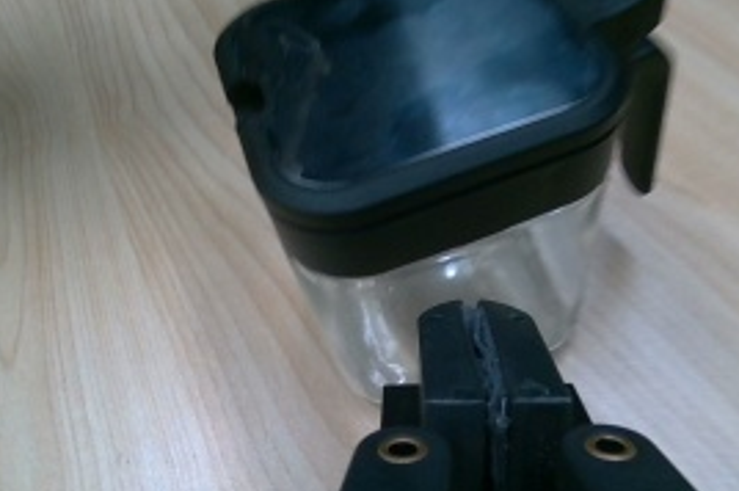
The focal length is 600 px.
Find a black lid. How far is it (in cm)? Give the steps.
Position in the image: (428, 95)
Edge pixels: (250, 160), (610, 47)
Apparent size = sqrt((610 - 250)^2 + (160 - 47)^2) = 377 px
True size: about 7.3 cm
Distance = focal length * true size / apparent size = 600 * 7.3 / 377 = 11.6 cm
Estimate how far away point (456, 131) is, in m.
0.107
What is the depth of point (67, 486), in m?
0.170
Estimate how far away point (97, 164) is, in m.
0.249
